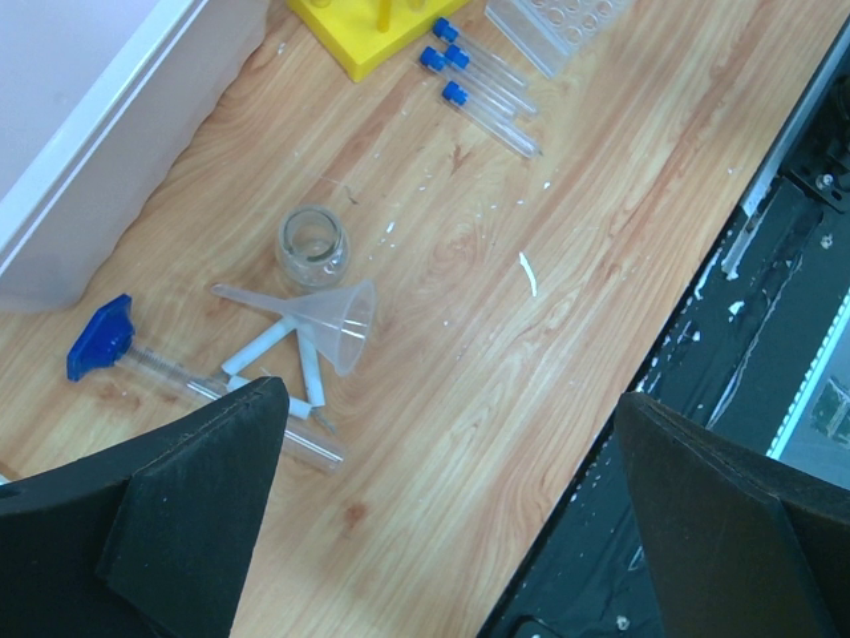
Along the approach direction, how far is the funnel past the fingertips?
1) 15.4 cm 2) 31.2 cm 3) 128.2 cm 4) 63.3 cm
1
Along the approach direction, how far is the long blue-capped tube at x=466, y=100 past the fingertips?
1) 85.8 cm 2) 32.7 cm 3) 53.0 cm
2
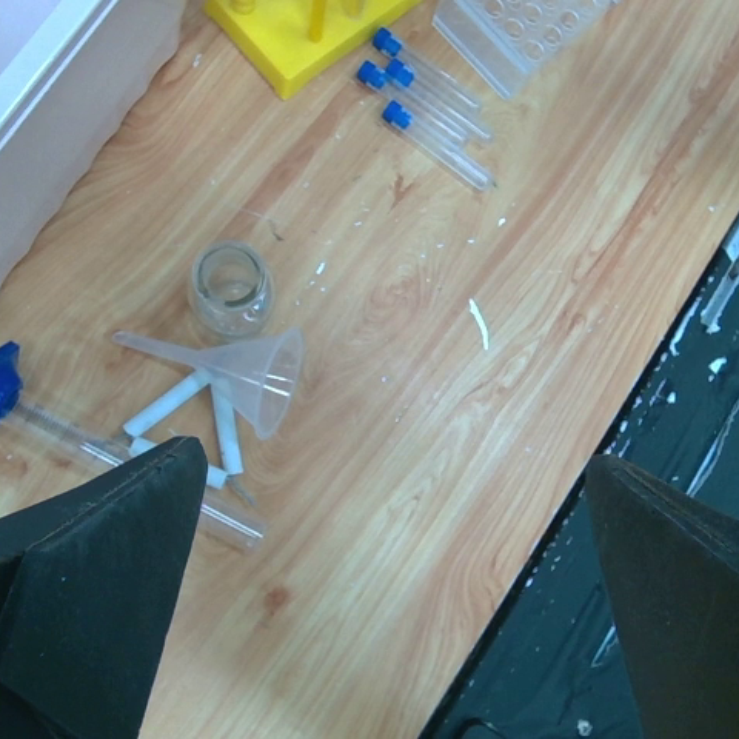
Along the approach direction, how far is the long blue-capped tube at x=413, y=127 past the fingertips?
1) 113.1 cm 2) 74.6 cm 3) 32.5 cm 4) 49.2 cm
3
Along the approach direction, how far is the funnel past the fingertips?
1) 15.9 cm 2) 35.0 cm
1
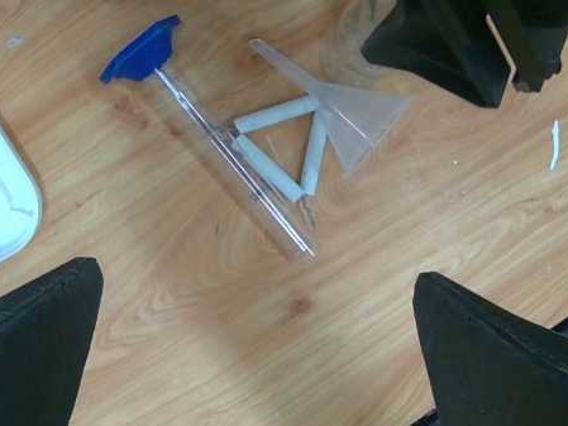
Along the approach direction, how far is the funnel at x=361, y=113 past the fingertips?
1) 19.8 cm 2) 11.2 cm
1
